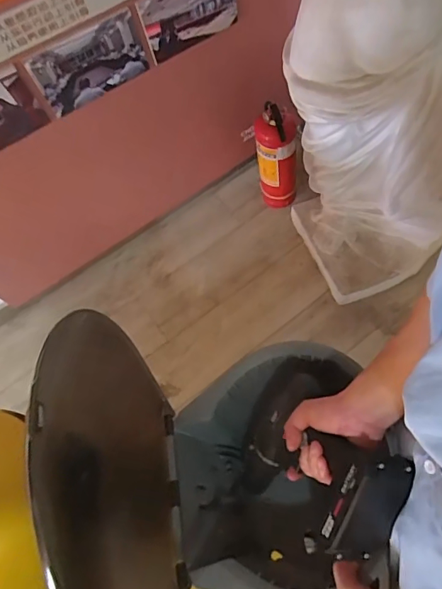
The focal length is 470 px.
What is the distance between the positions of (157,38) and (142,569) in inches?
42.79

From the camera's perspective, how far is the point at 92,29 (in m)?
1.015

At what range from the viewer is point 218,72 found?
135.4 cm

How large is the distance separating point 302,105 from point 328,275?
74.4 cm

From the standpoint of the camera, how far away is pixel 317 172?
1.300 m

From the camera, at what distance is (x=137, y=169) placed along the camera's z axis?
5.015 ft

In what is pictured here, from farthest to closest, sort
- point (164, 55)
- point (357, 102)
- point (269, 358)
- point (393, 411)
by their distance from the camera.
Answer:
1. point (164, 55)
2. point (357, 102)
3. point (269, 358)
4. point (393, 411)

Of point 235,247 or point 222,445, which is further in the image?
point 235,247

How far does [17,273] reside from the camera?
152.4 centimetres

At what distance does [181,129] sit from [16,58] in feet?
1.933

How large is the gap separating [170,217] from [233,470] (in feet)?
3.873

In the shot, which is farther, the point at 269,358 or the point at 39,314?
the point at 39,314

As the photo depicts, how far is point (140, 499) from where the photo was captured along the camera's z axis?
1.898ft

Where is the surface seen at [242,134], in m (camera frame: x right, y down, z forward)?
(0.083, -0.581, 1.650)

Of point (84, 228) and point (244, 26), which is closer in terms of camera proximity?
point (244, 26)

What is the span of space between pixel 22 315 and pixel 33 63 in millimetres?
875

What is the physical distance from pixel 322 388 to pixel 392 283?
1.011 metres

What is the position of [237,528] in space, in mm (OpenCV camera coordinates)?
(26, 307, 649)

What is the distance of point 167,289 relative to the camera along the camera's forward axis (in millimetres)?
1654

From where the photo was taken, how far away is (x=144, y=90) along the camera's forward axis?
1249 millimetres

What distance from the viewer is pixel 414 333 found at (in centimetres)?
47.0

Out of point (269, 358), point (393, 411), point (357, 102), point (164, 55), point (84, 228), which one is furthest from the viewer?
point (84, 228)

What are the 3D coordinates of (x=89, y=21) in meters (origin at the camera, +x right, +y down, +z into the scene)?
(-0.275, -0.584, 0.998)
